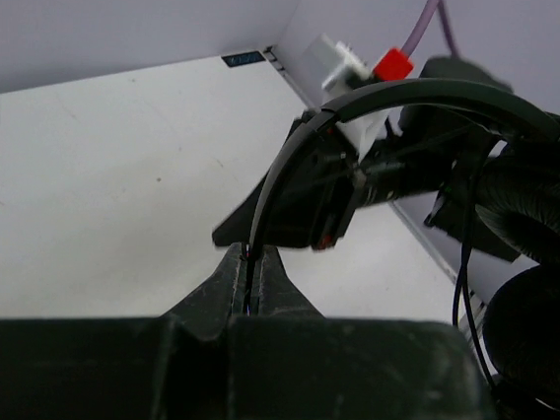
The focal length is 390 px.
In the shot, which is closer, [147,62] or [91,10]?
[91,10]

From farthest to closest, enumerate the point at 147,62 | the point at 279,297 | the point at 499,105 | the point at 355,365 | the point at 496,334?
1. the point at 147,62
2. the point at 496,334
3. the point at 499,105
4. the point at 279,297
5. the point at 355,365

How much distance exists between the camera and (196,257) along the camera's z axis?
55.3cm

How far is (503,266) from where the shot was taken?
0.75 m

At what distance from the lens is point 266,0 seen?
75.9 centimetres

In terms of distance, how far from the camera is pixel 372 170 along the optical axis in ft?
0.97

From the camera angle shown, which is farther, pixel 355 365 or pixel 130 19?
pixel 130 19

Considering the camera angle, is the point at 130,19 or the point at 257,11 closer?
the point at 130,19

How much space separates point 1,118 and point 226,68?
0.41m

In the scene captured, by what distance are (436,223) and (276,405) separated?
0.33 metres

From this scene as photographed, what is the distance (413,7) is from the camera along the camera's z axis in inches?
26.95

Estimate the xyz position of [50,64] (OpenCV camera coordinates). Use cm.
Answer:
(-34.7, -22.0, 57.1)

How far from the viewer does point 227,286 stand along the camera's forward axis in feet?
0.33

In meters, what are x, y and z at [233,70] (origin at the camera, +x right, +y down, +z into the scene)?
(-0.096, -0.286, 0.790)

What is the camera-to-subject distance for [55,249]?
47.5 cm

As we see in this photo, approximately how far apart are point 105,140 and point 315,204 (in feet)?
1.38

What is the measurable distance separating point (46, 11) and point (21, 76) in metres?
0.11

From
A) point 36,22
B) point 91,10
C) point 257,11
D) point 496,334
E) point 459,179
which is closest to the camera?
point 496,334

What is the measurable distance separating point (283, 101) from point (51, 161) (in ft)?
1.51

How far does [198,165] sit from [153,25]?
0.24 metres

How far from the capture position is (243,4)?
726 mm

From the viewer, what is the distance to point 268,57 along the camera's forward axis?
89.5 cm

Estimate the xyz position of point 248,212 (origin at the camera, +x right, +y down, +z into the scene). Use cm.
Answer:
(-2.4, 0.2, 30.4)
